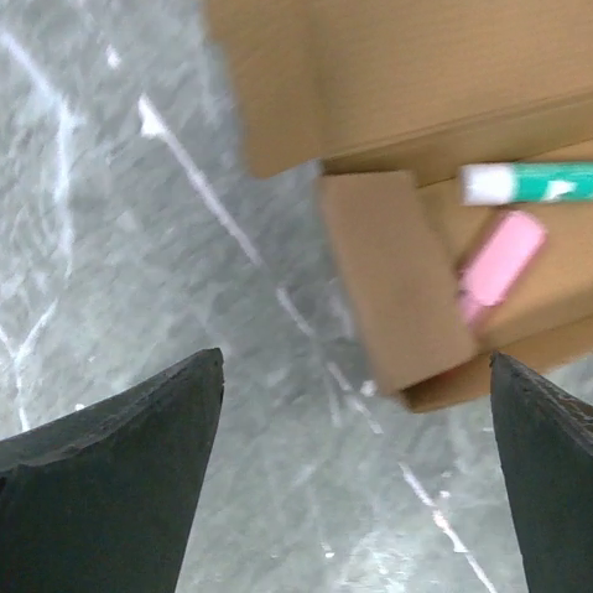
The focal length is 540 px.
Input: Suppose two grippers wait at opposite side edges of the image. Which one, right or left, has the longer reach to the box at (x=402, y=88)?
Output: left
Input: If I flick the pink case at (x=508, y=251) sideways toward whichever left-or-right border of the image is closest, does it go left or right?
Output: right
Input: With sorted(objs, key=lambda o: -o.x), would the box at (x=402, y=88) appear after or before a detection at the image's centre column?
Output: before
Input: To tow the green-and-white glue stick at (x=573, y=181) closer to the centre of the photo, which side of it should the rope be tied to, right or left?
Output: left
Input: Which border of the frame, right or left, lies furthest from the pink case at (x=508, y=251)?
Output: left
